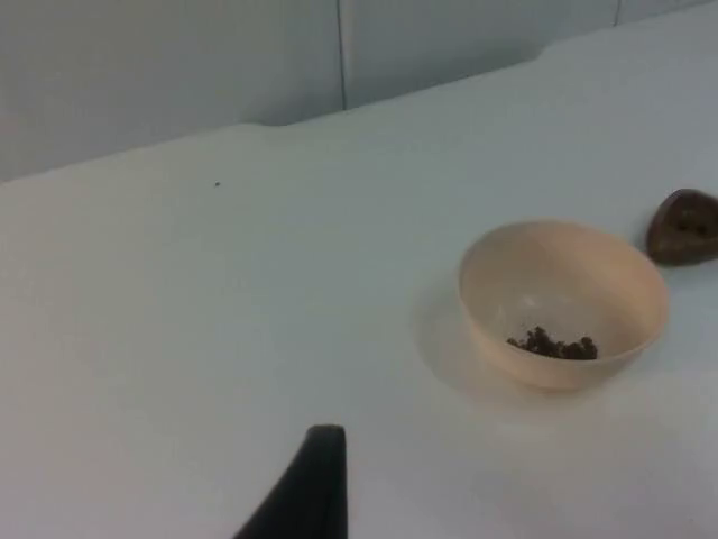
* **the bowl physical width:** 6 inches.
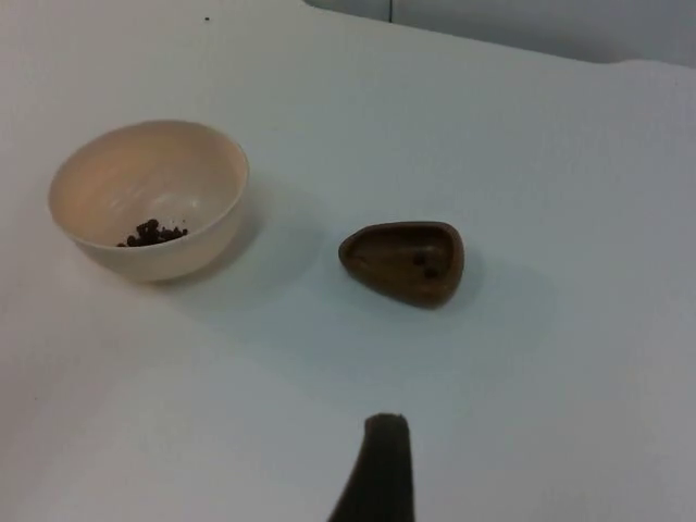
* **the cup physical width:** 4 inches.
